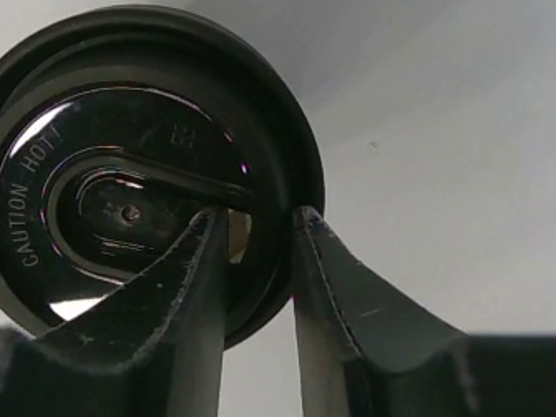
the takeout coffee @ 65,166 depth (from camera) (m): 0.140
